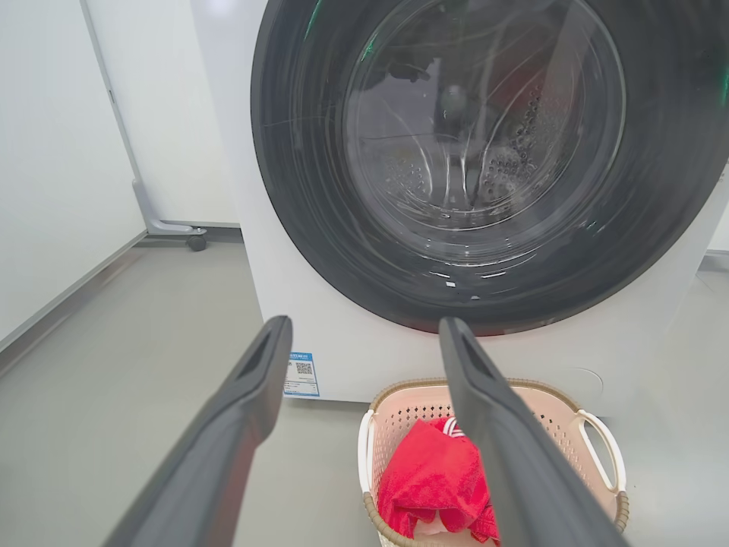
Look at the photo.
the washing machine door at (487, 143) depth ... 41.9 centimetres
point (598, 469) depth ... 40.7 centimetres
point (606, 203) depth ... 37.9 centimetres
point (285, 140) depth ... 39.7 centimetres
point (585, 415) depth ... 44.6 centimetres
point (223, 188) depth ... 110.7 centimetres
